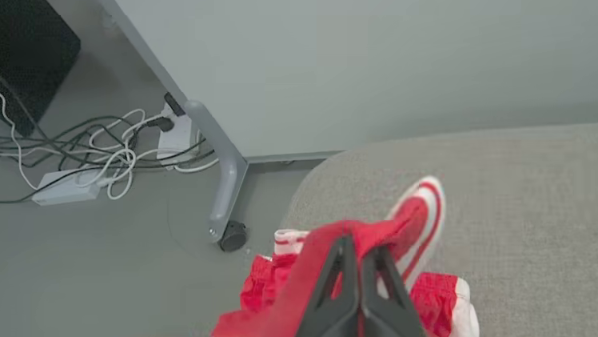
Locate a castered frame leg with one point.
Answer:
(225,186)

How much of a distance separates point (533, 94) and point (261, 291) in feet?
1.670

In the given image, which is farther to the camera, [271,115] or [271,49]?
[271,115]

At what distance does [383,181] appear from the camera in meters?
0.355

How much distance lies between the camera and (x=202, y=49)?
2.084 feet

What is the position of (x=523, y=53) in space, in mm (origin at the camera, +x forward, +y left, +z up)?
(517, -310, 163)

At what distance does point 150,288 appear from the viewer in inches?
33.23

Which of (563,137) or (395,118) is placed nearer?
(563,137)

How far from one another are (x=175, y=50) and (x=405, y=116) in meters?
0.370

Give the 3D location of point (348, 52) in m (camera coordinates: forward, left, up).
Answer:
(0.584, -0.074, 0.166)

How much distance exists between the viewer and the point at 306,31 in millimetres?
573

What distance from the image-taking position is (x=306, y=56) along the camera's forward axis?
0.605m

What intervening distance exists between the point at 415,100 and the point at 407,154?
0.282 metres

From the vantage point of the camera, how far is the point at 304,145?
76.5 centimetres

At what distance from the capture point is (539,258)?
244 mm

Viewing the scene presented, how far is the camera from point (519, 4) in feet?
1.548

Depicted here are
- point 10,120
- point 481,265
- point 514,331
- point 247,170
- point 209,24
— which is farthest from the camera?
point 10,120

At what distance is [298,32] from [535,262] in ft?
1.466
